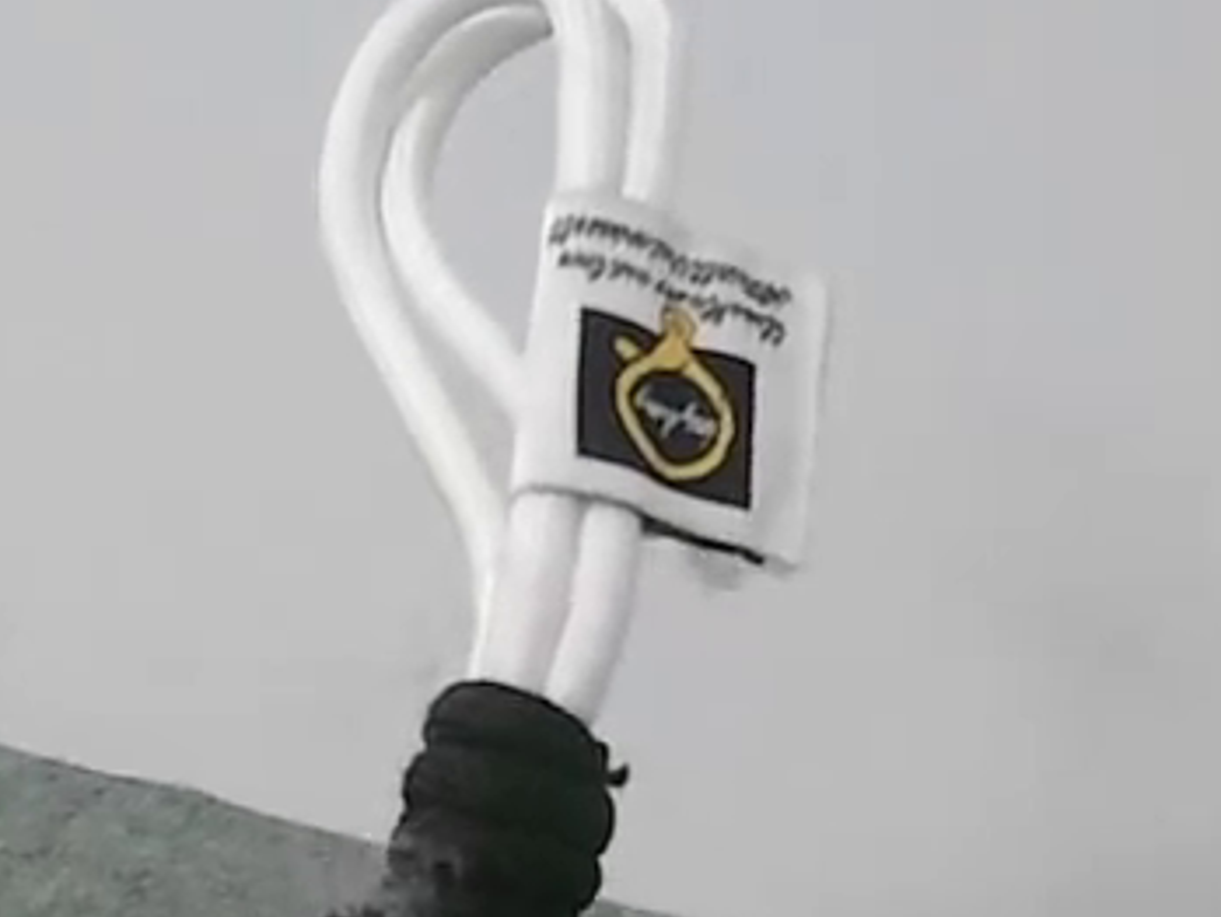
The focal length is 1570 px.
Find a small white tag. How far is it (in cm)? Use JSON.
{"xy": [673, 341], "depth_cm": 13.1}
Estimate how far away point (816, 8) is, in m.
0.355
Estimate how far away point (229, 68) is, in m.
0.405
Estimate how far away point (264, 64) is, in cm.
40.1
